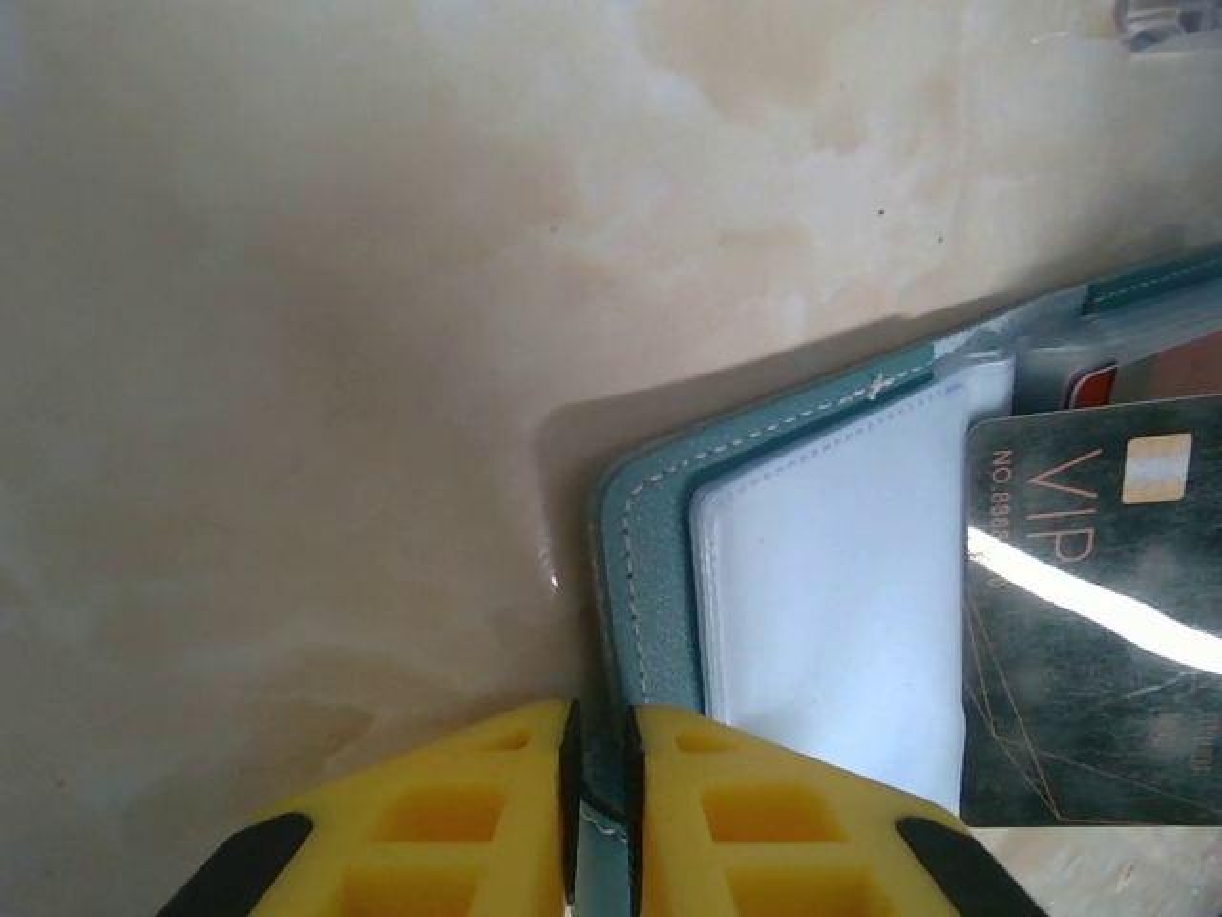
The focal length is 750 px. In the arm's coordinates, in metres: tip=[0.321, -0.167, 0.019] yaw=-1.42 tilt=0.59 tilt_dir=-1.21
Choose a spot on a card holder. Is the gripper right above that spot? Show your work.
Card holder: pixel (648, 554)
Where the gripper would land: (577, 711)
Error right in the picture ≈ 0.006 m
Error up in the picture ≈ 0.023 m
Picture right, in the arm's axes = (cos(yaw), sin(yaw)) = (cos(-1.42), sin(-1.42)) = (0.150, -0.989)
Picture up, in the arm's axes = (-sin(yaw), cos(yaw)) = (0.989, 0.150)
Move = error right · picture right + error up · picture up = 0.006 · (0.150, -0.989) + 0.023 · (0.989, 0.150) = (0.024, -0.002) m
New position = tip + move = (0.321, -0.167) + (0.024, -0.002) = (0.345, -0.169) m
Distance to move = √(0.024² + (-0.002)²) = 0.024 m
Lined up (within 0.02 m)? 0.024 ≥ 0.02, so no
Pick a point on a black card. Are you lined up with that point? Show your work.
Black card: pixel (1089, 633)
Where the gripper would land: (577, 711)
Error right in the picture ≈ 0.087 m
Error up in the picture ≈ -0.005 m, after correcting for the viewing angle (in raw pixels, the point is above the landing spot)
Picture right, in the arm's axes = (cos(yaw), sin(yaw)) = (cos(-1.42), sin(-1.42)) = (0.150, -0.989)
Picture up, in the arm's axes = (-sin(yaw), cos(yaw)) = (0.989, 0.150)
Move = error right · picture right + error up · picture up = 0.087 · (0.150, -0.989) + (-0.005) · (0.989, 0.150) = (0.008, -0.087) m
New position = tip + move = (0.321, -0.167) + (0.008, -0.087) = (0.329, -0.254) m
Distance to move = √(0.008² + (-0.087)²) = 0.087 m
Lined up (within 0.02 m)? 0.087 ≥ 0.02, so no
